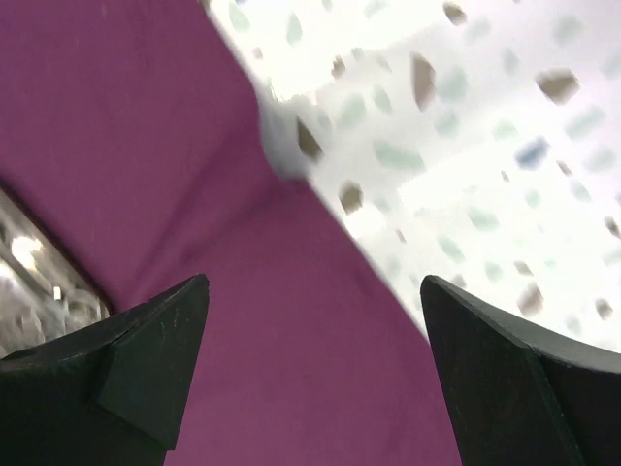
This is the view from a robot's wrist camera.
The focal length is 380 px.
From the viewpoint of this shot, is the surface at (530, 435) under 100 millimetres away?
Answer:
Yes.
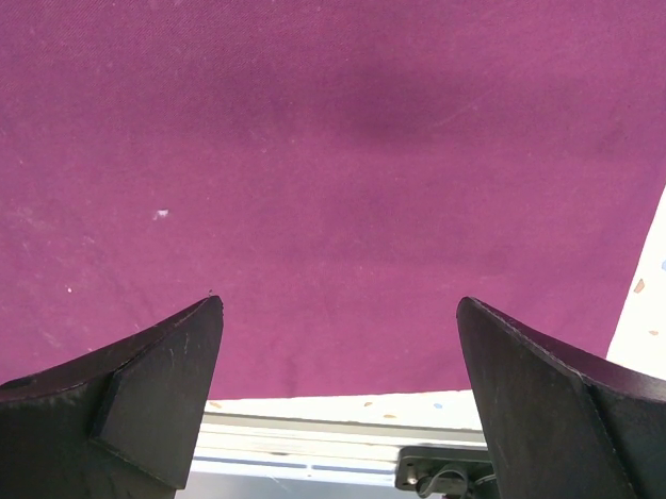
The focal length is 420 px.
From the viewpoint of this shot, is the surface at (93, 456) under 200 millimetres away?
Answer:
Yes.
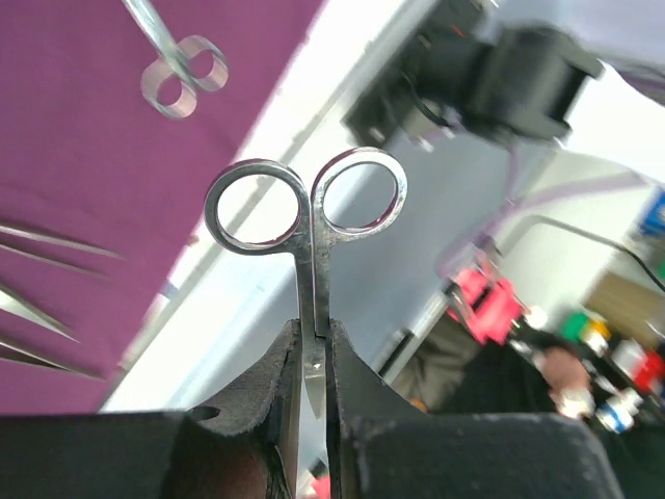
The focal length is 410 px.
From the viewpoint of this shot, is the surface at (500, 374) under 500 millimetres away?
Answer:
No.
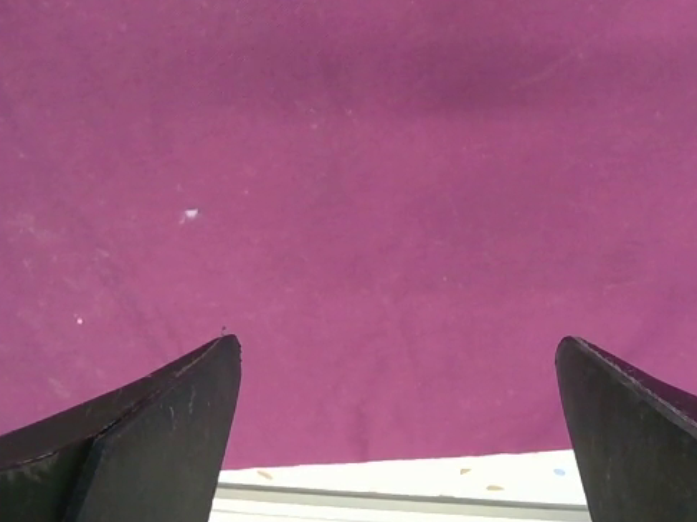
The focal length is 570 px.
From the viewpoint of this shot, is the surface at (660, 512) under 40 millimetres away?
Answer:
No.
